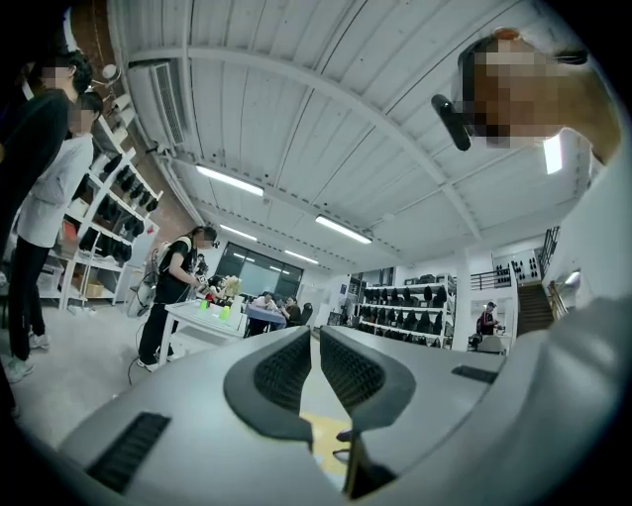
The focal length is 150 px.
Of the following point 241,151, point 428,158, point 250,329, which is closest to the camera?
point 428,158

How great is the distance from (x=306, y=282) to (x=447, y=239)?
174.78 inches

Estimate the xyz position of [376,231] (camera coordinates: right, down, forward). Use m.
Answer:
(1.329, -0.477, 3.124)

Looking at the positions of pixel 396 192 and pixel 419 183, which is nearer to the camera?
pixel 419 183

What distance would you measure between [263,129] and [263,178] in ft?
3.201

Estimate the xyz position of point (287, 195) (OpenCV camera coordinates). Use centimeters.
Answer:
(-52.5, -107.5, 266.6)

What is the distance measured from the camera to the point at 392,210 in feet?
7.909

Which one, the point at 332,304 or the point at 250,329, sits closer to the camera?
the point at 250,329

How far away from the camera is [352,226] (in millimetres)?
3210

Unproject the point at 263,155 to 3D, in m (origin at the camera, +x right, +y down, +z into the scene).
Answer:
(-0.783, -1.472, 1.967)

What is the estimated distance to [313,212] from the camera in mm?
2813

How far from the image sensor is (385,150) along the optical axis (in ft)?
4.844

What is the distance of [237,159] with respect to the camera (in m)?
2.098

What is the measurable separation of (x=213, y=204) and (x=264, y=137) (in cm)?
305.9

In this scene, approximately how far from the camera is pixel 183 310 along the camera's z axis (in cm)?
85.8

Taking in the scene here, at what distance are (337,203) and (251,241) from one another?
3.505 m

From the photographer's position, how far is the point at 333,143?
1.581 metres

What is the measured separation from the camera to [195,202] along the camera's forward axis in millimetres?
3583

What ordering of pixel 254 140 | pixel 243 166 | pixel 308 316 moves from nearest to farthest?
pixel 254 140, pixel 243 166, pixel 308 316

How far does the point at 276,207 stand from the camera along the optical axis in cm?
321.3

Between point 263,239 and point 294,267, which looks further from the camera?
point 294,267

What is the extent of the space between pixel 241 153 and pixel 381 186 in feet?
7.321

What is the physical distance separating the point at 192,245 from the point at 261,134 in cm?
162.5
